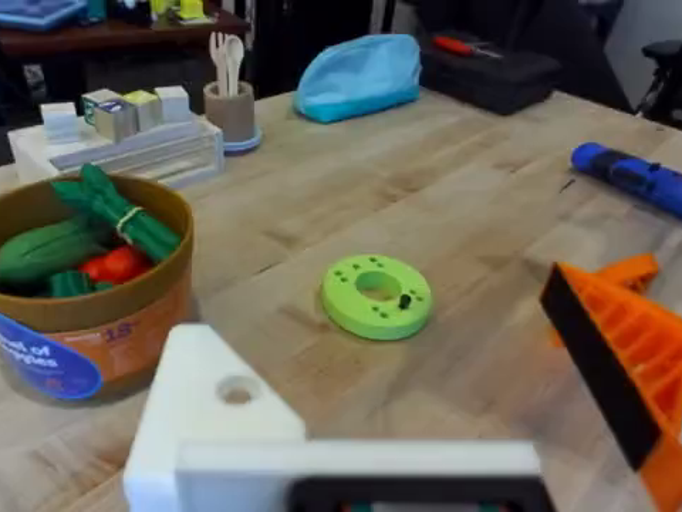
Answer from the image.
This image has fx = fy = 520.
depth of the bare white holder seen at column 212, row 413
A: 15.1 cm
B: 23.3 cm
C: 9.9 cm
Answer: C: 9.9 cm
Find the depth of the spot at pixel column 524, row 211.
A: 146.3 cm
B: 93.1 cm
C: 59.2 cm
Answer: C: 59.2 cm
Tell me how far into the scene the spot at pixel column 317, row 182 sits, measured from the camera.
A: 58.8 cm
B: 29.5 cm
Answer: A: 58.8 cm
